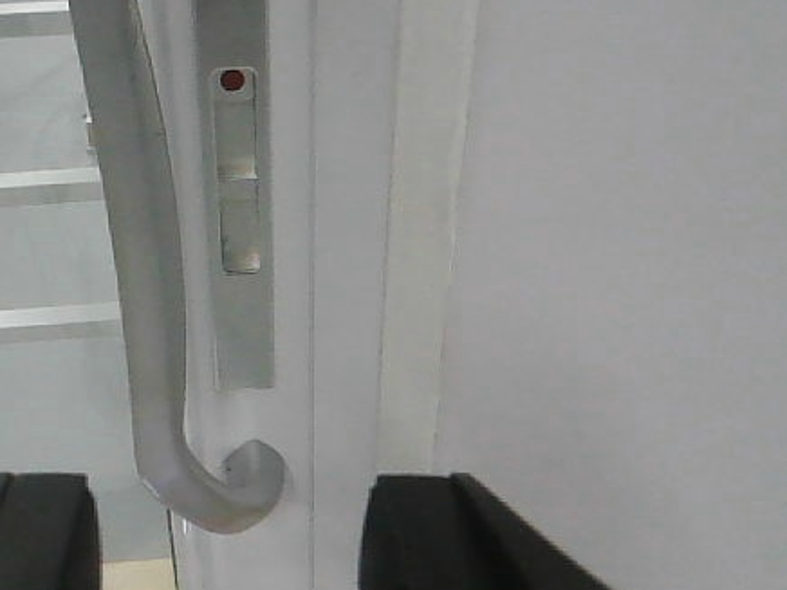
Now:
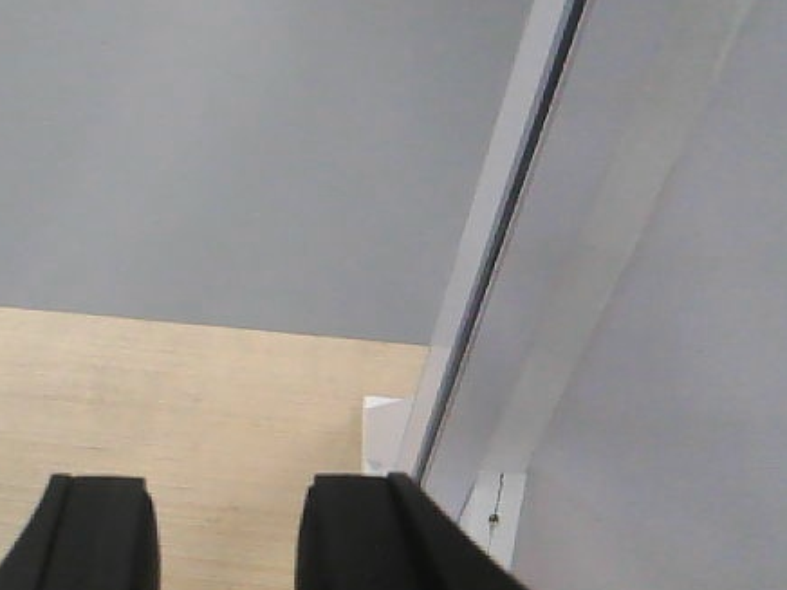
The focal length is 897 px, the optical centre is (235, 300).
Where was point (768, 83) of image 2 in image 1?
[508, 236]
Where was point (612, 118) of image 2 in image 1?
[376, 288]
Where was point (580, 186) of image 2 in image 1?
[367, 358]
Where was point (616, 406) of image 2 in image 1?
hidden
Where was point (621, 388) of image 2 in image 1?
hidden
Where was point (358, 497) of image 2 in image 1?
on the gripper
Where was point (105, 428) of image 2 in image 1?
out of view
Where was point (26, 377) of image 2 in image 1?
out of view
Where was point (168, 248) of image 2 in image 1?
hidden
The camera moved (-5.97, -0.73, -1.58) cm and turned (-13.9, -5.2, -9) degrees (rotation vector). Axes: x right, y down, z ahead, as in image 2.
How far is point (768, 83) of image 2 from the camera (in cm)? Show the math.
Match in image 1: (508, 236)
Lens distortion: too large to triangulate
Estimated depth ≈ 38.3 cm
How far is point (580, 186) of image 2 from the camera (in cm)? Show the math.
Match in image 1: (367, 358)
Lens distortion: small
Without the rotation = (367, 358) rotated by (13.9, 5.2, 9) degrees = (460, 166)
Parallax in x = 460 − 580 = -120 px
Pixels from centre = 460 − 235 = 225 px
Depth = (focal length × move right − pixels from centre × move ahead) / parallax = (897 × (-5.97) − 225 × (-1.58)) / (-120) = (-5355.09 − (-355.5)) / (-120) = -4999.59 / (-120) = 41.7 cm
